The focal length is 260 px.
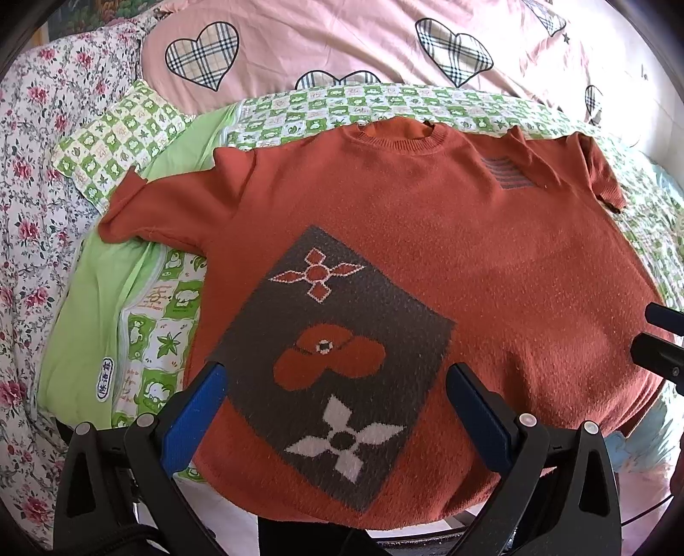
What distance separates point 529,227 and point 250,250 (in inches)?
11.58

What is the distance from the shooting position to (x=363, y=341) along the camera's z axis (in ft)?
0.553

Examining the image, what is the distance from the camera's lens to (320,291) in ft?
0.667

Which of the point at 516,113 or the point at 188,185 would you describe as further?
the point at 516,113

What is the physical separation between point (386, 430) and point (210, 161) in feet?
1.529

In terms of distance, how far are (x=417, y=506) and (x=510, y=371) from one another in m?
0.108

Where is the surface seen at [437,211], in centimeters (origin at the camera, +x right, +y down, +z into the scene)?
(10.5, -7.9, 25.4)

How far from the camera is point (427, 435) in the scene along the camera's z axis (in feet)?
0.448

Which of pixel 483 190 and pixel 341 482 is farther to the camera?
pixel 483 190

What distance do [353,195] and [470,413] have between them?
0.817ft

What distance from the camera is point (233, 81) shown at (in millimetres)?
462

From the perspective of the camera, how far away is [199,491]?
134 mm

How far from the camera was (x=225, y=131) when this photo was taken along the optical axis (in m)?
0.420

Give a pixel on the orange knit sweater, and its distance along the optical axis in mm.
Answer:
(449, 240), 227 mm

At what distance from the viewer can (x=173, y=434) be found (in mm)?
61

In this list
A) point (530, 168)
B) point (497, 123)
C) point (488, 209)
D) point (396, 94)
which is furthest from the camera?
point (396, 94)

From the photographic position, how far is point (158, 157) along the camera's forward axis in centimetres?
44.4

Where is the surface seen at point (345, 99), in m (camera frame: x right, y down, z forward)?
(0.018, -0.389, 0.447)
